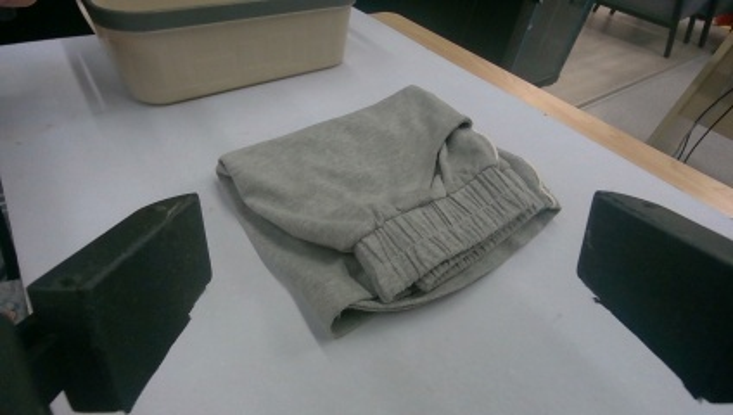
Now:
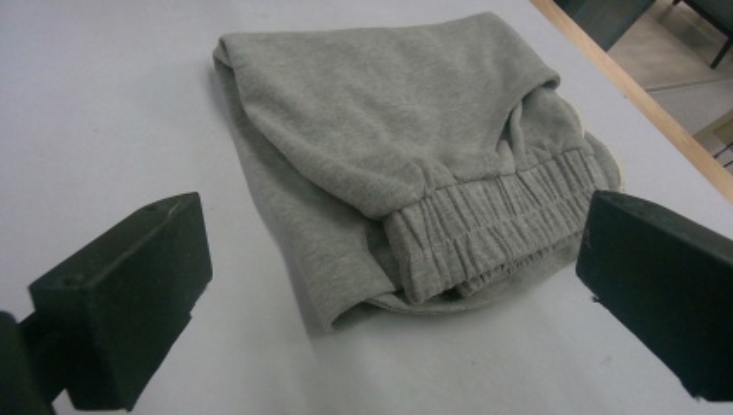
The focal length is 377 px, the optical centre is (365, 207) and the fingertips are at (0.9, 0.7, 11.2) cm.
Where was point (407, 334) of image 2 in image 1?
[392, 329]
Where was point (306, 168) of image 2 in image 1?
[293, 229]
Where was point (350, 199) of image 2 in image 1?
[326, 242]
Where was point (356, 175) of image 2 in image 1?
[326, 225]
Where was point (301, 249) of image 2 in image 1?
[301, 285]
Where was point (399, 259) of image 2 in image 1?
[369, 274]
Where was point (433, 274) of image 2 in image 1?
[394, 277]
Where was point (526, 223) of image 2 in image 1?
[460, 229]
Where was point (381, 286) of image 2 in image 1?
[359, 294]
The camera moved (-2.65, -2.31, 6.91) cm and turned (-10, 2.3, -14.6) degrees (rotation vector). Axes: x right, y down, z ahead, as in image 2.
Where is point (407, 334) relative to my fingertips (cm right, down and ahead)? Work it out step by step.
Match in image 1: (392, 329)
Lens distortion: small
Without the rotation = (392, 329) rotated by (10, -2.3, 14.6) degrees = (354, 261)
Disparity in y = 261 - 334 = -73 px
Pixels from centre = 261 - 207 = 54 px
Depth = (focal length * move down - pixels from centre * move ahead) / disparity = (377 * (-2.31) - 54 * 6.91) / (-73) = (-870.87 - 373.14) / (-73) = -1244.01 / (-73) = 17.0 cm
Right of the camera = (x - centre x) * depth / focal length = (407 - 365) * 17.0 / 377 = 1.9 cm
Down from the camera = (y - centre y) * depth / focal length = (334 - 207) * 17.0 / 377 = 5.7 cm
From the fingertips = (right, down, depth) - fingertips = (1.9, 5.7, 17.0) - (0.9, 0.7, 11.2) = (1.0, 5.0, 5.8) cm
Between the fingers? no
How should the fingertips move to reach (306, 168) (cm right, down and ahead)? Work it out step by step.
Match in image 1: (293, 229)
Lens distortion: small
Without the rotation = (293, 229) rotated by (10, -2.3, 14.6) degrees = (282, 142)
Disparity in y = 142 - 168 = -26 px
Pixels from centre = 142 - 207 = -65 px
Depth = (focal length * move down - pixels from centre * move ahead) / disparity = (377 * (-2.31) - (-65) * 6.91) / (-26) = (-870.87 - (-449.15)) / (-26) = -421.72 / (-26) = 16.2 cm
Right of the camera = (x - centre x) * depth / focal length = (306 - 365) * 16.2 / 377 = -2.5 cm
Down from the camera = (y - centre y) * depth / focal length = (168 - 207) * 16.2 / 377 = -1.7 cm
From the fingertips = (right, down, depth) - fingertips = (-2.5, -1.7, 16.2) - (0.9, 0.7, 11.2) = (-3.4, -2.4, 5.0) cm
Between the fingers? no
